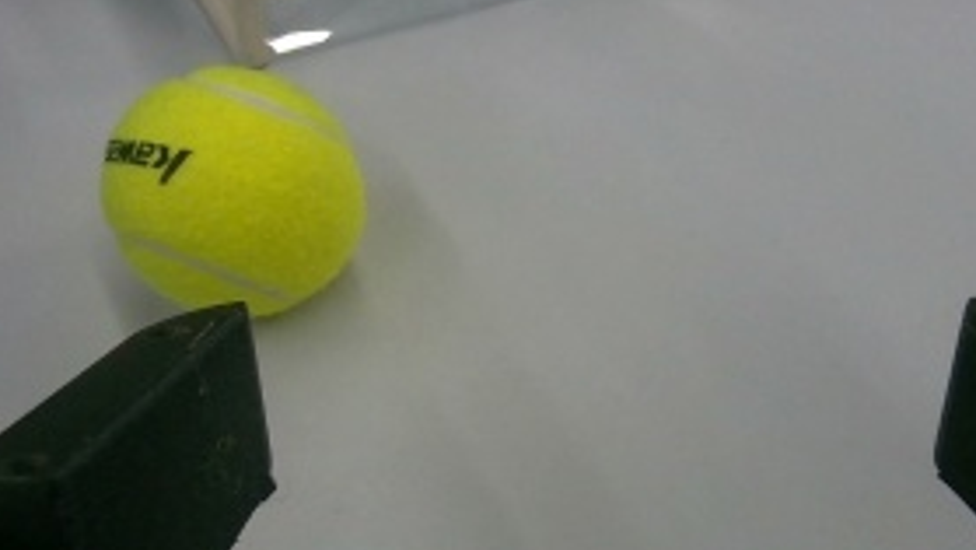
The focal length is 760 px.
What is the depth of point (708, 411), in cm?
22.2
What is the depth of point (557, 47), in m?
0.314
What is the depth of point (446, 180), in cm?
26.6
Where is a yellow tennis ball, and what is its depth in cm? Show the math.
Position in the image: (232, 187)
Opposite edges: (176, 77), (290, 305)
Size in pixels = √((290 - 176)² + (305 - 77)²) = 255 px
True size ≈ 6.4 cm
Distance from the camera = focal length × true size / size in pixels = 760 × 6.4 / 255 = 19.1 cm
